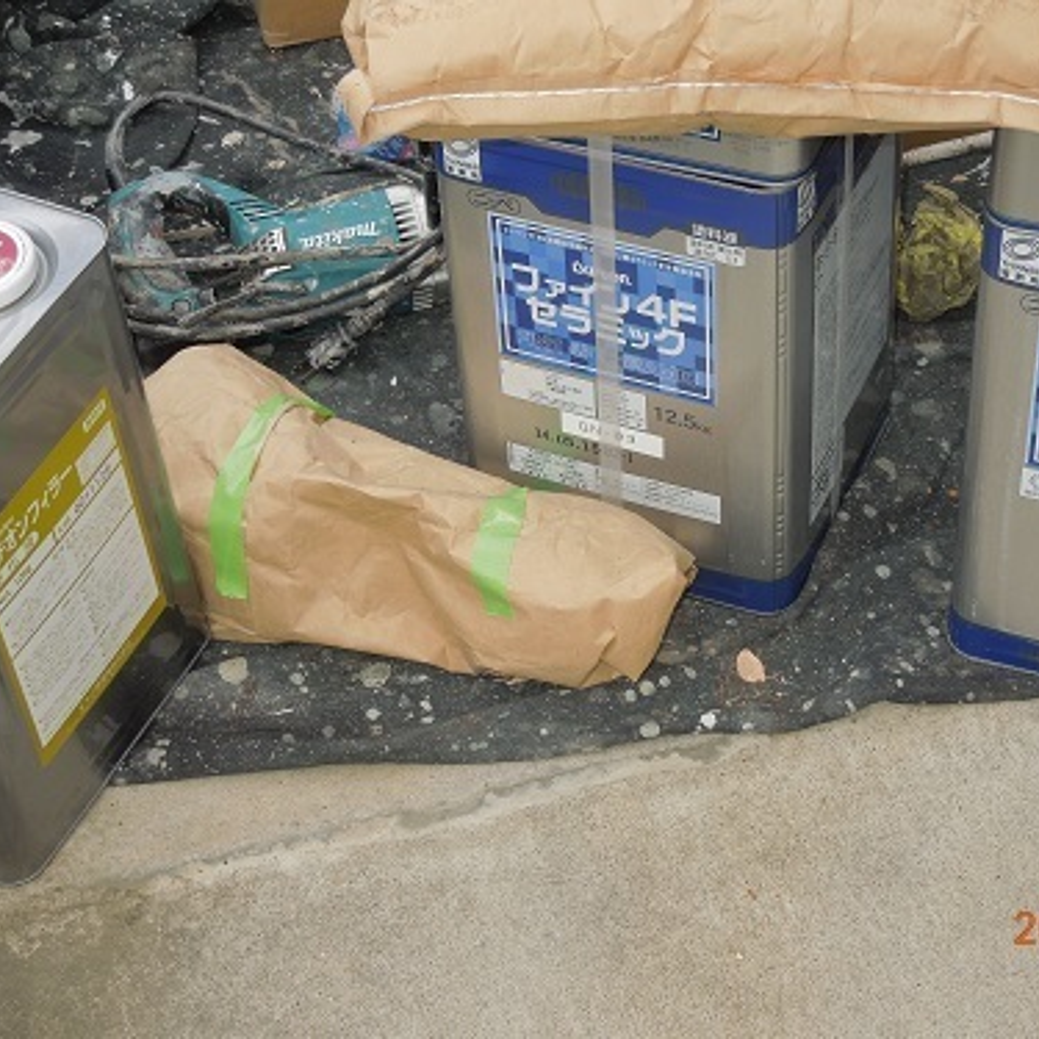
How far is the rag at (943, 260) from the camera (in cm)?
186.8
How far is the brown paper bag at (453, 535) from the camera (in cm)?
164.1
